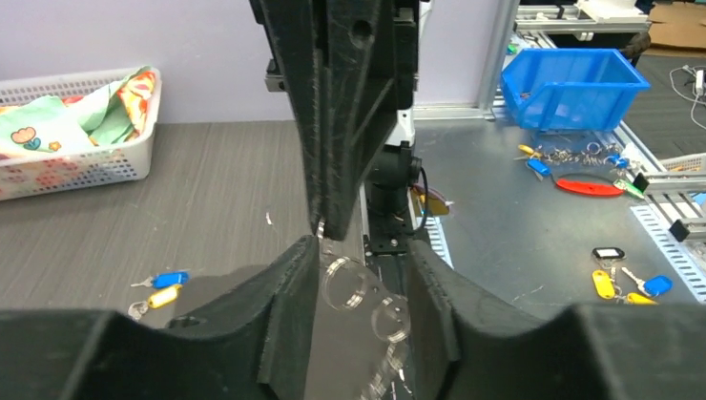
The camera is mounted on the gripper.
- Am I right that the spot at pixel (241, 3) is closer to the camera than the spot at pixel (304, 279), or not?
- no
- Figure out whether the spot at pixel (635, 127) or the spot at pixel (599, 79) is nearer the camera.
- The spot at pixel (599, 79) is the nearer one.
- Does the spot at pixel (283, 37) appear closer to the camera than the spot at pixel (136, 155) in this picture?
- yes
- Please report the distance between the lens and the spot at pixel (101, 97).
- I'd estimate 28.2 inches.
